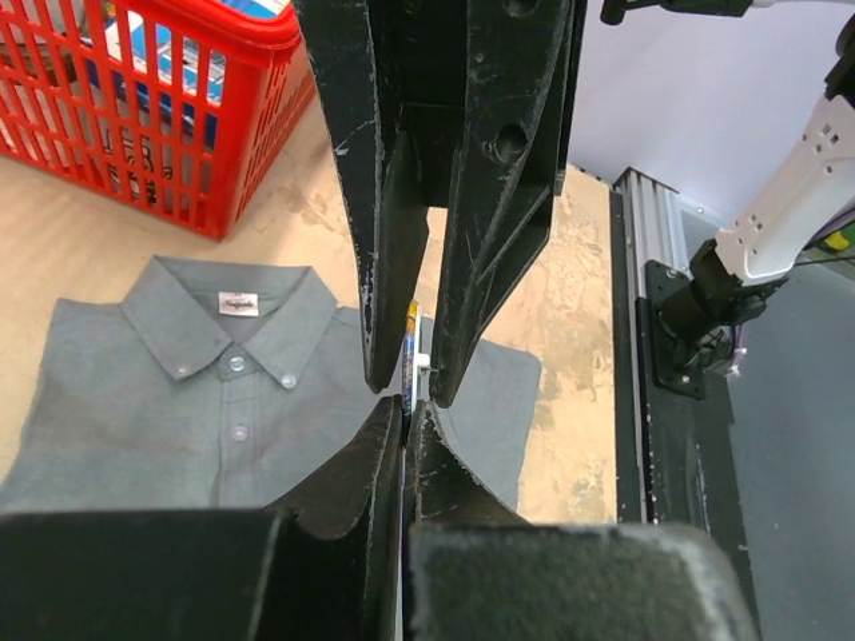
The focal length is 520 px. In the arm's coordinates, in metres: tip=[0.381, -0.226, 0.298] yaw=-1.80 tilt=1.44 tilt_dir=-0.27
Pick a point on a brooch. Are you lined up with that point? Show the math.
Brooch: at (409, 350)
Going straight down, the gripper lands at: (407, 410)
Gap right in the picture ≈ -0.004 m
Gap up in the picture ≈ 0.011 m
Picture right, in the arm's axes = (cos(yaw), sin(yaw)) = (cos(-1.80), sin(-1.80)) = (-0.227, -0.974)
Picture up, in the arm's axes = (-sin(yaw), cos(yaw)) = (0.974, -0.227)
Move = gap right * picture right + gap up * picture up = -0.004 * (-0.227, -0.974) + 0.011 * (0.974, -0.227) = (0.012, 0.001) m
Goal = tip + move = (0.381, -0.226) + (0.012, 0.001) = (0.393, -0.225) m
Distance to move = sqrt(0.012^2 + 0.001^2) = 0.012 m
Lined up (within 0.02 m)? 0.012 < 0.02, so yes
